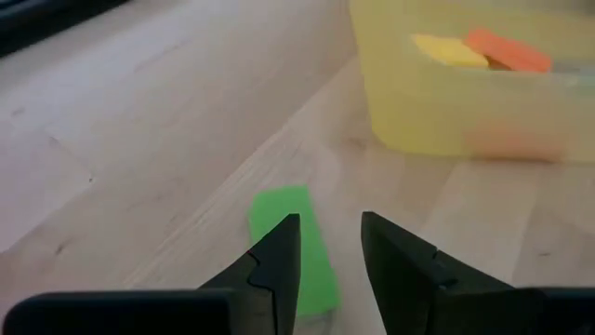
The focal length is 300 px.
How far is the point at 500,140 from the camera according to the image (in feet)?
0.558

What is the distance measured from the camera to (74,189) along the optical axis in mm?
146

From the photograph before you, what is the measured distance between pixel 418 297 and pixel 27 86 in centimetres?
23.2

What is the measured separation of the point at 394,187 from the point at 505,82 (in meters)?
0.076

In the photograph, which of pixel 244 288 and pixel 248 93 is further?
pixel 248 93

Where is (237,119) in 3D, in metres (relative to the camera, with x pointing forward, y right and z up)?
(0.176, -0.037, 0.030)

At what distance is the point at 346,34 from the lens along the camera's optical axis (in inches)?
9.01

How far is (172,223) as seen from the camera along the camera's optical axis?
5.53 inches

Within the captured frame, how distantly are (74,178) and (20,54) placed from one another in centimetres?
11.1

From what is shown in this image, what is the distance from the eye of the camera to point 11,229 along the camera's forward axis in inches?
5.24

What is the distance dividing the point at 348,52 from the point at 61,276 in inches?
8.25

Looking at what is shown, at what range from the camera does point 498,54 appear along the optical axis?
20.0cm

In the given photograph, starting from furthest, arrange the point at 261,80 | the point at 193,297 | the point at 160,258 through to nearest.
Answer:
the point at 261,80 → the point at 160,258 → the point at 193,297

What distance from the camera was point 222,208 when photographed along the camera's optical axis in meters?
0.147

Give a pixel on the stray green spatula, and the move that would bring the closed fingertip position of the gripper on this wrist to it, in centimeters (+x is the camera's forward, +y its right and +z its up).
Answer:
(315, 265), offset (2.4, -0.3, -2.3)

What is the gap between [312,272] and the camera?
13.2 centimetres

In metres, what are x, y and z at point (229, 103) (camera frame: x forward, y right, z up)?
(0.183, -0.043, 0.041)

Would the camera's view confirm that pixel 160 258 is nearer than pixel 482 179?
Yes
